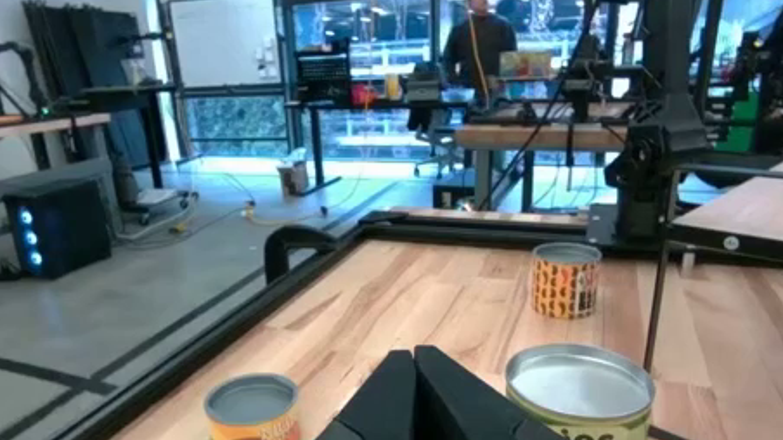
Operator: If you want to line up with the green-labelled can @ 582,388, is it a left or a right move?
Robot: For the green-labelled can @ 582,388, it's right.
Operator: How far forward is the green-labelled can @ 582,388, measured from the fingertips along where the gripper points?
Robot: Estimated 13.1 cm.
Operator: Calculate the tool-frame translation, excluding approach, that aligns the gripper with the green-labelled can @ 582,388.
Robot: It's 9.4 cm right and 8.4 cm down in the gripper's frame.
